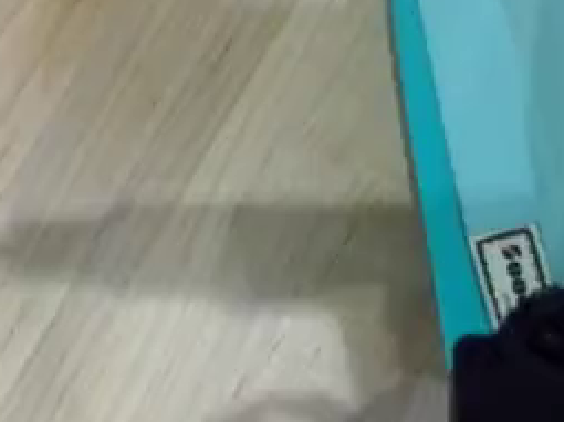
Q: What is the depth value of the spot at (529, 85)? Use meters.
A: 0.188 meters
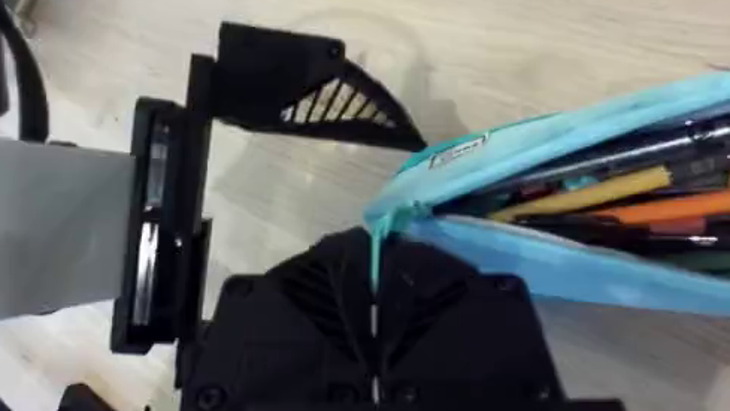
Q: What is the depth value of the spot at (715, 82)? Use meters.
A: 0.212 meters
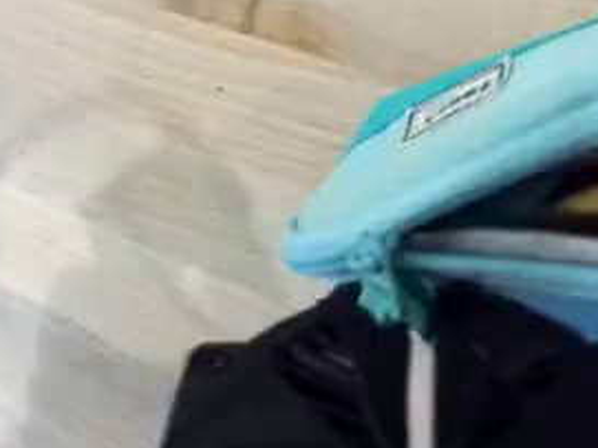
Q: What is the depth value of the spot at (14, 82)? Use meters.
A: 0.369 meters
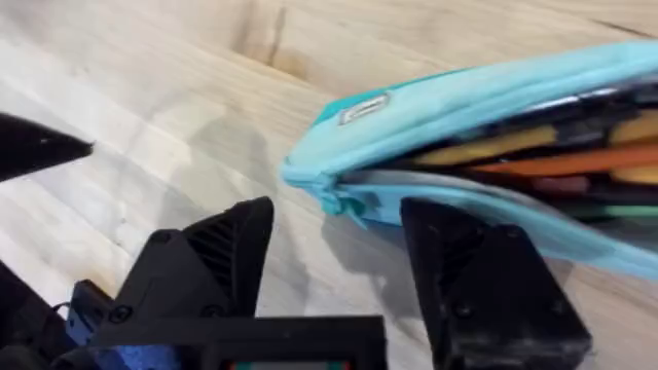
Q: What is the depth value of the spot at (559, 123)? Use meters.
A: 0.182 meters
